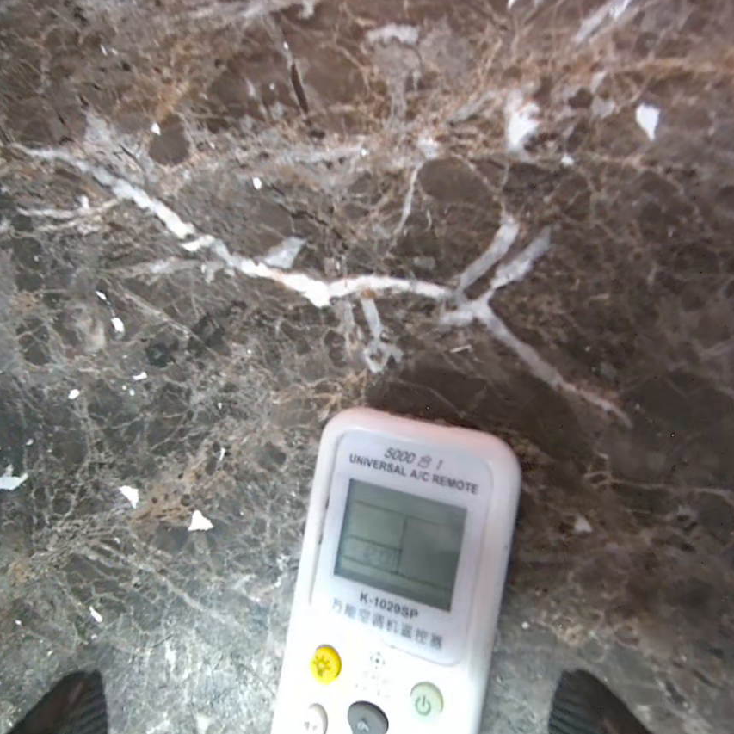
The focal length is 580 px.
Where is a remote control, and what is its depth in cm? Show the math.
Location: (406, 545)
Opposite edges: (287, 636), (488, 670)
Span in pixels = sqrt((488 - 287)**2 + (670 - 636)**2) = 204 px
Real span ~ 5.0 cm
Depth = focal length * real span / span in pixels = 580 * 5.0 / 204 = 14.2 cm
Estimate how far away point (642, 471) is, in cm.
14.1
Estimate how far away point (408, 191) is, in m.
0.167
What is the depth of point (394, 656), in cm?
14.0
